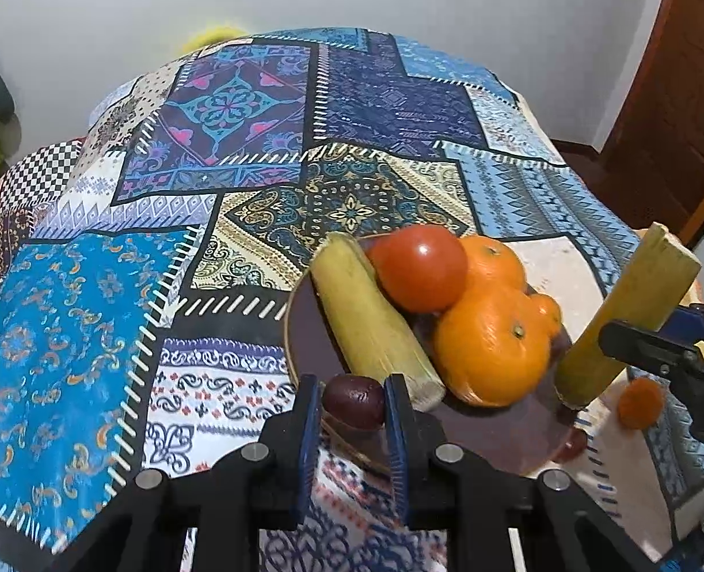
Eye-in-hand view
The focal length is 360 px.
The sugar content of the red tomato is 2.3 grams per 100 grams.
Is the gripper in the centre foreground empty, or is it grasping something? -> Grasping something
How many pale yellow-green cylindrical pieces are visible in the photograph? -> There are two pale yellow-green cylindrical pieces.
Verify: the brown plate located at (492,443) has smaller depth from the camera than the small dark red fruit located at (354,401). -> No
Tell me the distance from the viewpoint to the point at (325,96). -> 35.8 cm
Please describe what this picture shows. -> A black gripper holds a small dark red item near a dark plate of produce on a patchwork-patterned cloth, while another gripper is partly visible at the right.
I wonder if the point at (391,265) is further away from the camera than the point at (277,250). -> No
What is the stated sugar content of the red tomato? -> 2.3 grams per 100 grams
